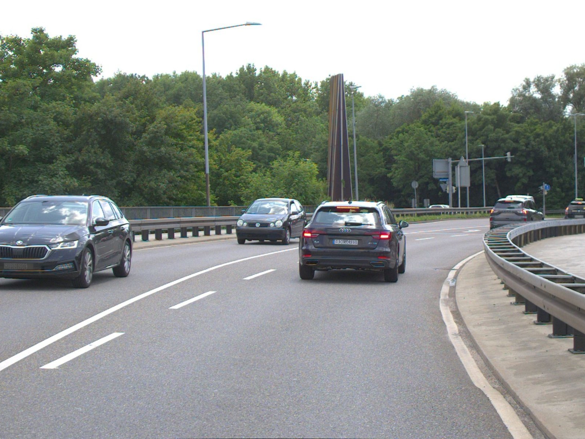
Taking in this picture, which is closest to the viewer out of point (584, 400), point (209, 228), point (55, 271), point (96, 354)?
point (584, 400)

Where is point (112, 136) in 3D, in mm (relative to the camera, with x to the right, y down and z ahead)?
(-7478, -3406, 51758)

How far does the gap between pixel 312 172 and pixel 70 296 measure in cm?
4686

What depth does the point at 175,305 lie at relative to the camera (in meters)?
17.2

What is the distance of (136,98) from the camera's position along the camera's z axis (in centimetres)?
5627

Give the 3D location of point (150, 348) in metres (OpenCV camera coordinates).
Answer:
(-1.42, 1.28, 12.51)

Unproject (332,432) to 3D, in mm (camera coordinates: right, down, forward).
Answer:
(266, 1398, 8268)

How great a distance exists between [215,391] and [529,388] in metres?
2.49

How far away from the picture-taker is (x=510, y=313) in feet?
52.0

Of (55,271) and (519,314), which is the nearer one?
(519,314)

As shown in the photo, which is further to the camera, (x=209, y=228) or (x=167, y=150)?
(x=167, y=150)

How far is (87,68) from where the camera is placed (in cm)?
5645

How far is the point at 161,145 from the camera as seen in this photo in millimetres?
52881

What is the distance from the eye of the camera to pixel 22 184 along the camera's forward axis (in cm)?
4933

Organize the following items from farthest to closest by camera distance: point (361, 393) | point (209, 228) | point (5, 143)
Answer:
point (5, 143)
point (209, 228)
point (361, 393)

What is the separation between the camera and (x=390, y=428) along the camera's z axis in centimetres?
855

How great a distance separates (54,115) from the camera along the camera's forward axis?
1974 inches

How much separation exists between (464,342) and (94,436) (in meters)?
6.30

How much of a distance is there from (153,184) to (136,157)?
286 centimetres

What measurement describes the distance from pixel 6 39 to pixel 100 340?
155ft

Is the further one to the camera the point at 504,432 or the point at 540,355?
the point at 540,355

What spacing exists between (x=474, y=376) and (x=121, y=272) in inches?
537

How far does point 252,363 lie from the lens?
1161cm
